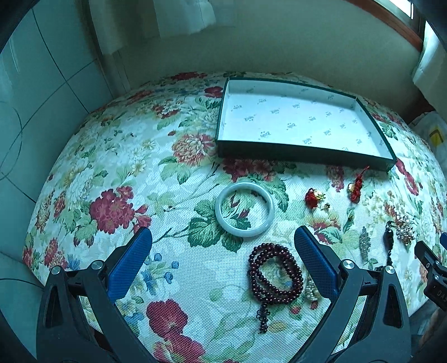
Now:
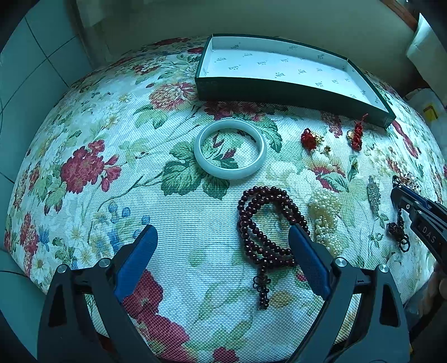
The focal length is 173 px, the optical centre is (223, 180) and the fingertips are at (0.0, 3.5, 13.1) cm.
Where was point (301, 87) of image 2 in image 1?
[309, 149]
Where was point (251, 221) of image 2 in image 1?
[258, 270]
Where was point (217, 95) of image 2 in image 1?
[234, 154]
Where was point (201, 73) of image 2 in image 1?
[220, 130]
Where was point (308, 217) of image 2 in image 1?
[302, 267]
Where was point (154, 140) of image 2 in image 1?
[179, 196]
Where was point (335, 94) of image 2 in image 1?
[339, 151]
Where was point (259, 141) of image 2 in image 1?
[269, 203]
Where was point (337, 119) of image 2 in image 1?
[341, 172]
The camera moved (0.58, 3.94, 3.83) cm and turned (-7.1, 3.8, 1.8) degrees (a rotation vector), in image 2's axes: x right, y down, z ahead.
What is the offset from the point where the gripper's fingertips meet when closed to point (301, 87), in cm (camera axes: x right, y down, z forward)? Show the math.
Same point in image 1: (309, 149)
Lens distortion: too large to triangulate
Estimated depth: about 17.0 cm
Right of the camera: about 9.4 cm
Down from the camera: about -11.1 cm
From the fingertips = (right, down, depth) - fingertips = (9.4, -11.1, 17.0) - (0.0, 3.5, 13.1) = (9.4, -14.6, 3.9) cm
Between the fingers? no
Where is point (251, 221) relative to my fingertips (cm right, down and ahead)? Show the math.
Same point in image 1: (258, 270)
Lens distortion: too large to triangulate
Estimated depth: about 13.1 cm
Right of the camera = (x - centre x) * depth / focal length = (251 - 223) * 13.1 / 173 = 2.1 cm
Down from the camera = (y - centre y) * depth / focal length = (221 - 180) * 13.1 / 173 = 3.1 cm
From the fingertips = (right, down, depth) - fingertips = (2.1, 3.1, 13.1) - (0.0, 3.5, 13.1) = (2.1, -0.4, 0.0) cm
Between the fingers? maybe
